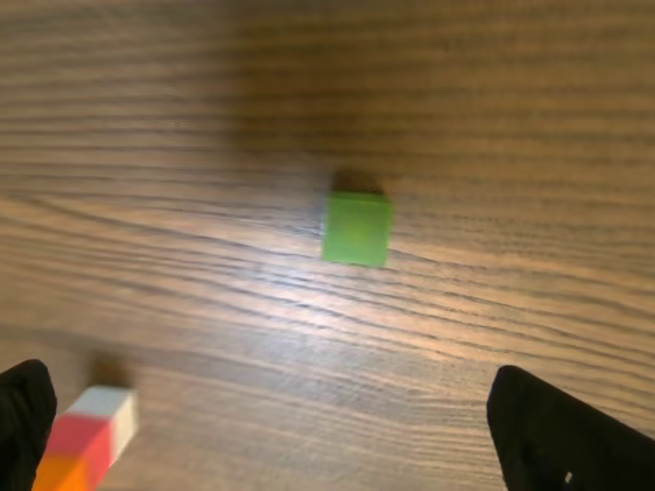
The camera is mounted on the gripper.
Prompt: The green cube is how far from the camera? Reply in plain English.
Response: Close to 19.8 centimeters.

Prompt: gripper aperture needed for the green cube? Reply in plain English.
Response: About 2.8 centimeters, judging by the image.

